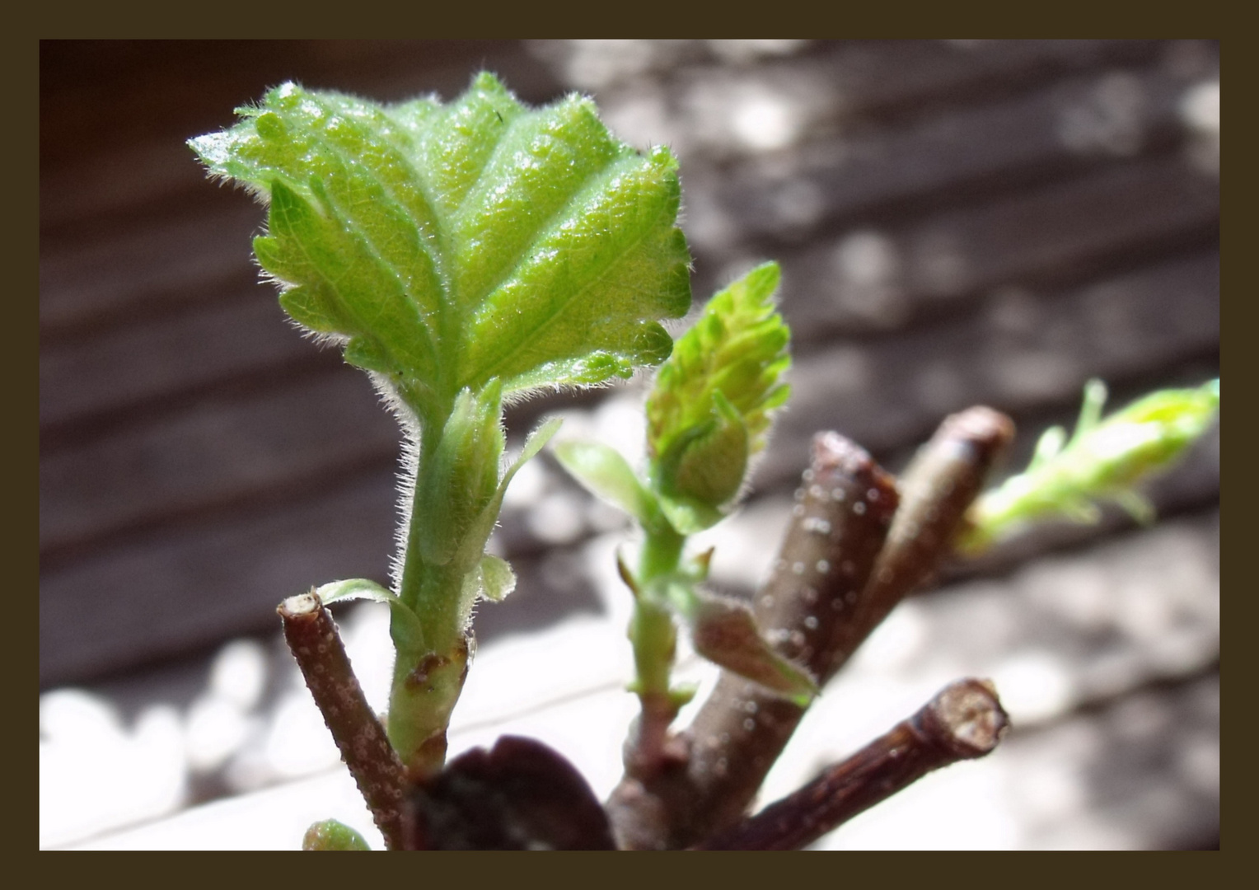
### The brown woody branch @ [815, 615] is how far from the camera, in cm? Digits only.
11.8

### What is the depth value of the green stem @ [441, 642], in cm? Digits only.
9.3

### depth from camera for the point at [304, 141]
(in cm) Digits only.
9.2

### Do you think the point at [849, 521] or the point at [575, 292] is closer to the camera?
point at [575, 292]

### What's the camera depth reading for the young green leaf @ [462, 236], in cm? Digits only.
9.6

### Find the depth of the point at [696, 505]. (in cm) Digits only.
10.0

